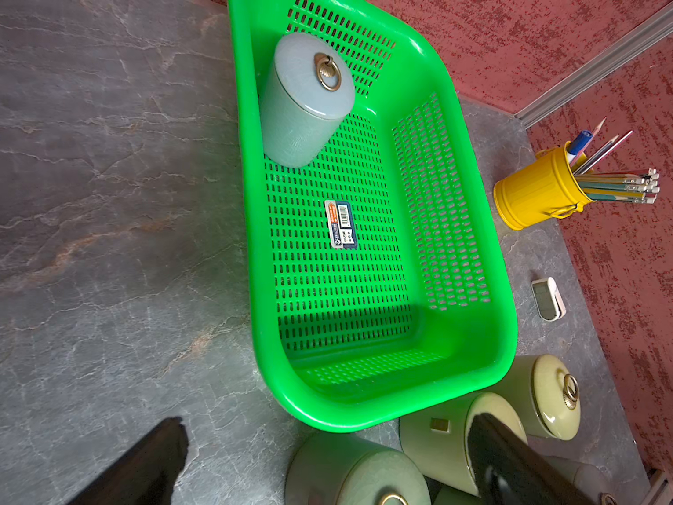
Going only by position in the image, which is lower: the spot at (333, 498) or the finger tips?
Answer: the spot at (333, 498)
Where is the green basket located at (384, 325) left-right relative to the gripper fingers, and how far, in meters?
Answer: right 0.066 m
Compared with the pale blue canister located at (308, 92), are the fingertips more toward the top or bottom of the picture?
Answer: bottom
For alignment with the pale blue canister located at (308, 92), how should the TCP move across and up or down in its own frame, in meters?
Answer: left 0.015 m; up 0.095 m
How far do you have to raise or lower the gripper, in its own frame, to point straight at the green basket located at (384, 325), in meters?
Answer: down 0.122 m
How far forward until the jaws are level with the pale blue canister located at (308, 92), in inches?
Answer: about 8.6 in
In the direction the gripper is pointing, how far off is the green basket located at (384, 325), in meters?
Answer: about 0.206 m
